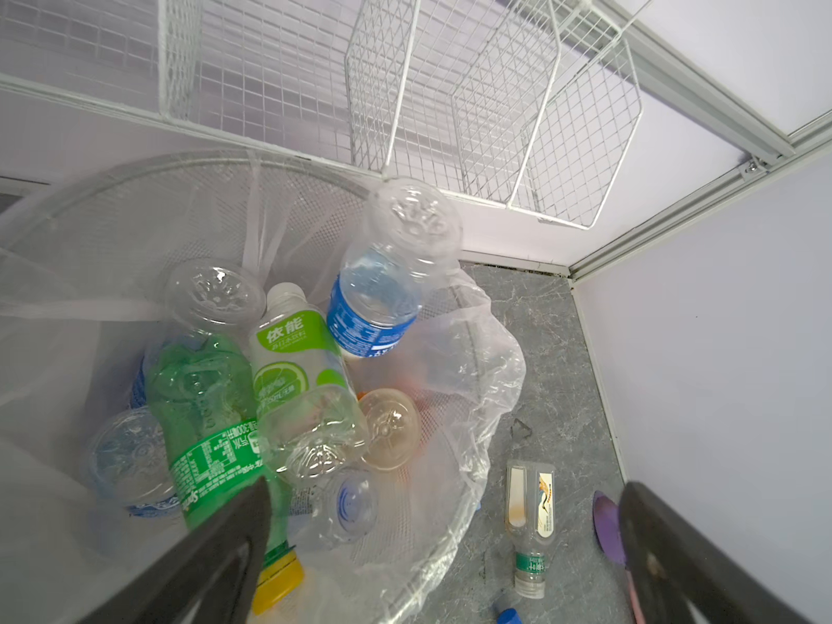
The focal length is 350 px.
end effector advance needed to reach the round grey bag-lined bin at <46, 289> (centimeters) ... 9.5
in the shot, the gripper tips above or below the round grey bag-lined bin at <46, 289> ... below
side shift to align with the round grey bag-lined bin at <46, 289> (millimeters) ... 191 to the left
